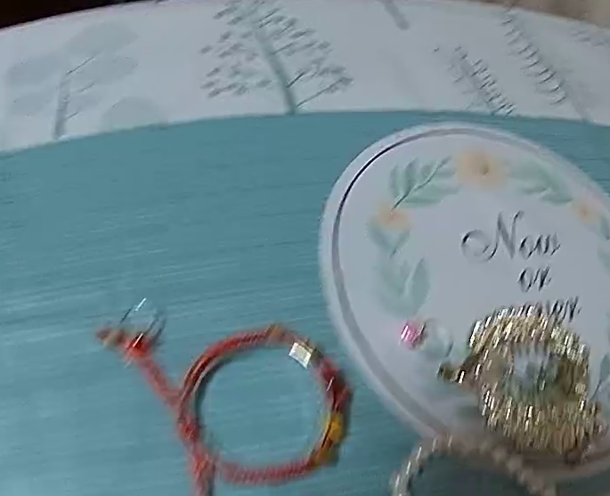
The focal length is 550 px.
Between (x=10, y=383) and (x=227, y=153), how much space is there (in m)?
0.15

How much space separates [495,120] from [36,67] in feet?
0.94

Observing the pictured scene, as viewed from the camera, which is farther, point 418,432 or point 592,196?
point 592,196

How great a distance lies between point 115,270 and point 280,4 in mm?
237

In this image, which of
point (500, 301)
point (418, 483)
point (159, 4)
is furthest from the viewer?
point (159, 4)

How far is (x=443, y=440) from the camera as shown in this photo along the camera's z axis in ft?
0.68

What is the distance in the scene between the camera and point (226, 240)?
0.25 m

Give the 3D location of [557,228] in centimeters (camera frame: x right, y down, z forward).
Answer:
(14.0, -1.6, 28.5)

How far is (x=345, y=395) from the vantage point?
21.4 cm

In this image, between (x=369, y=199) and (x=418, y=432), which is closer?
(x=418, y=432)

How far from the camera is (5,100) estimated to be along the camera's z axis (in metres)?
0.29

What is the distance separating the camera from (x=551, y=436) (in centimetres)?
21.2

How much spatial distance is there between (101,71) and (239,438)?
9.19 inches

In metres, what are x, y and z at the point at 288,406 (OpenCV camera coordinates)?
(-0.007, 0.062, 0.209)

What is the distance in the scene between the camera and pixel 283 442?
20.0 centimetres

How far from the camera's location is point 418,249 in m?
0.26

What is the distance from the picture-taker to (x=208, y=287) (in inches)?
9.18

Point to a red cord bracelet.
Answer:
(268,412)
